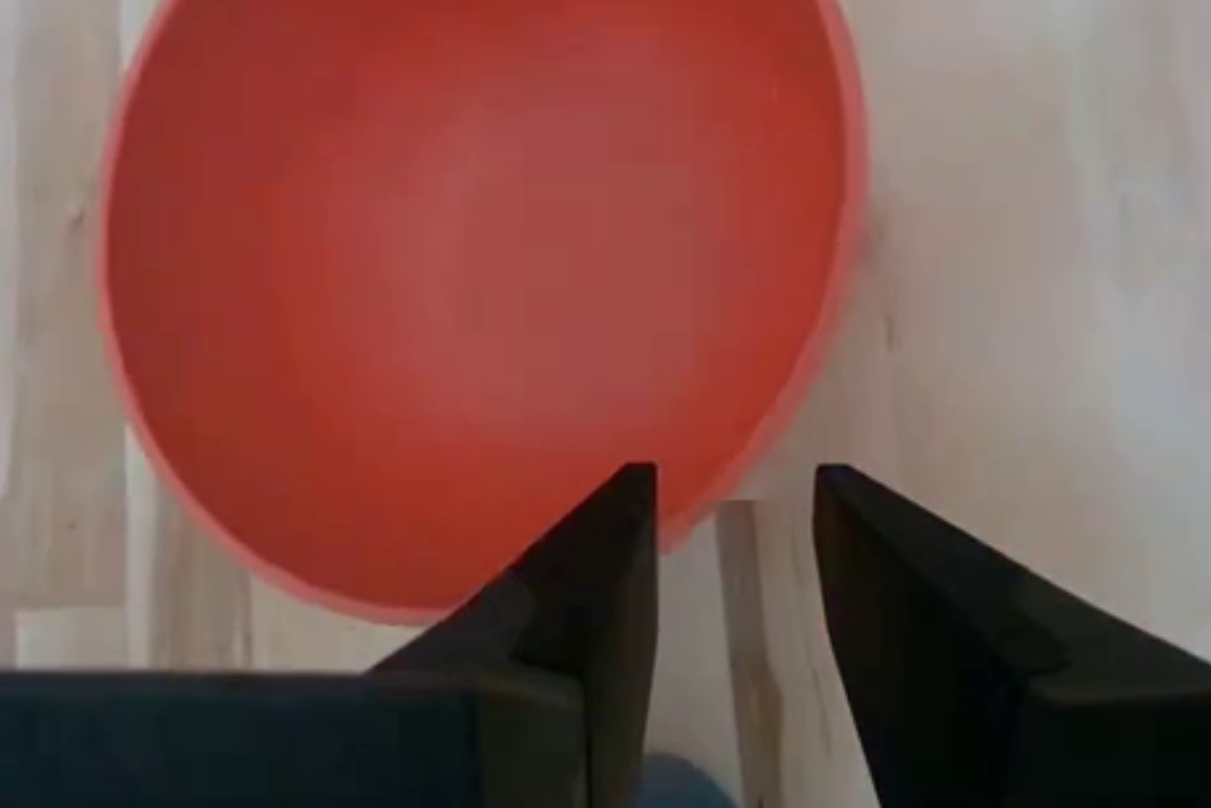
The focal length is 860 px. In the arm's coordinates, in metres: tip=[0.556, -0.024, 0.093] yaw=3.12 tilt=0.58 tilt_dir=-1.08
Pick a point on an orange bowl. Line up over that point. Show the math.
Orange bowl: pixel (488, 148)
Where the gripper would land: (761, 491)
Error right in the picture ≈ -0.077 m
Error up in the picture ≈ 0.080 m
Picture right, in the arm's axes = (cos(yaw), sin(yaw)) = (cos(3.12), sin(3.12)) = (-1.000, 0.022)
Picture up, in the arm's axes = (-sin(yaw), cos(yaw)) = (-0.022, -1.000)
Move = error right × picture right + error up × picture up = -0.077 × (-1.000, 0.022) + 0.080 × (-0.022, -1.000) = (0.075, -0.082) m
Goal = tip + move = (0.556, -0.024) + (0.075, -0.082) = (0.631, -0.106) m
Length of the move = √(0.075² + (-0.082)²) = 0.111 m
Lined up before moving (within 0.02 m)? 0.111 ≥ 0.02, so no
